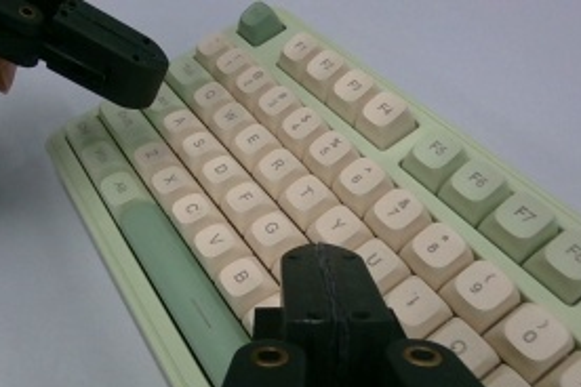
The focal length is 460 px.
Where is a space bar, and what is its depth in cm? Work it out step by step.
Pixel: (213, 333)
Edges: (164, 302), (207, 275)
Apparent size = √((207 - 164)² + (302 - 275)²) = 51 px
Actual size ≈ 1.8 cm
Depth = focal length × actual size / apparent size = 460 × 1.8 / 51 = 16.2 cm
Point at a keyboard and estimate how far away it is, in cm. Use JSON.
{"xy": [283, 154], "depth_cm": 18.3}
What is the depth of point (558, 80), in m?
0.227
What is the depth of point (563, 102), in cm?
22.0
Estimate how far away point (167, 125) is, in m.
0.205
